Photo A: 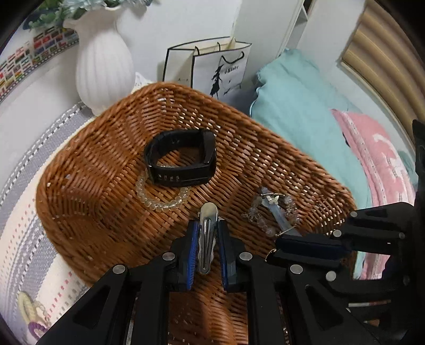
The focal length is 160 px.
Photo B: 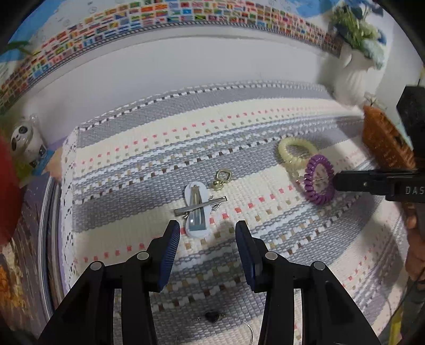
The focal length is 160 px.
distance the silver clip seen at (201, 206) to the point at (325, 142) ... 21 cm
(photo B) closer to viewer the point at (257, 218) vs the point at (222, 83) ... The point at (257, 218)
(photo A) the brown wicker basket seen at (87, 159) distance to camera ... 12 cm
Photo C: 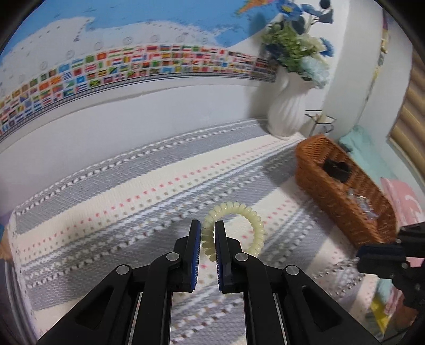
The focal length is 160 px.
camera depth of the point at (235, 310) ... 13 cm
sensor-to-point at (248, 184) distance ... 26 cm
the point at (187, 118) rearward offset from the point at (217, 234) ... 20 cm
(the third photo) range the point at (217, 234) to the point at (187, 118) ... 25 cm
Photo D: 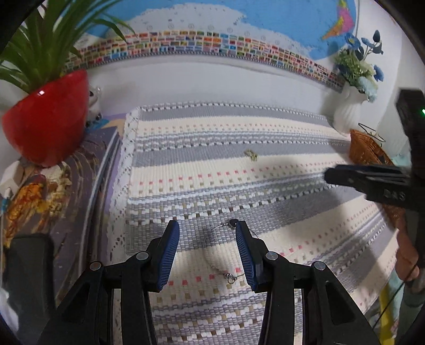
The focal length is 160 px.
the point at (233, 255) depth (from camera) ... 15 cm
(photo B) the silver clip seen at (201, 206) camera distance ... 14 cm
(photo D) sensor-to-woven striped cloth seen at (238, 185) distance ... 21 cm
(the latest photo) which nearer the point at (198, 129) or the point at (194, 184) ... The point at (194, 184)
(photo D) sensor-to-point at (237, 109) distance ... 34 cm
